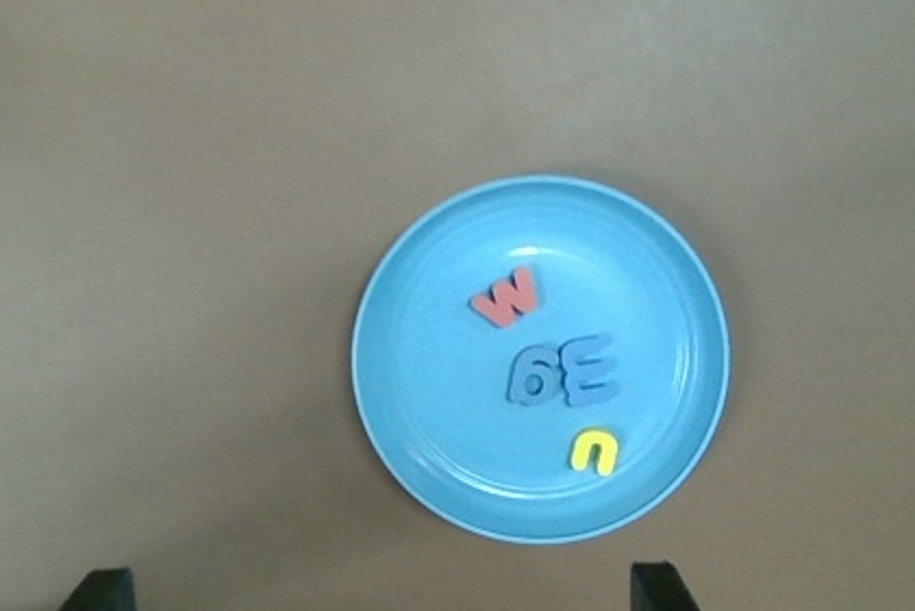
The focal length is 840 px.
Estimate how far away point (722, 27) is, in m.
0.445
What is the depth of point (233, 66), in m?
0.459
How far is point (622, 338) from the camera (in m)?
0.462
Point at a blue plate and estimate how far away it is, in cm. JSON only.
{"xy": [540, 359], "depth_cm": 46.4}
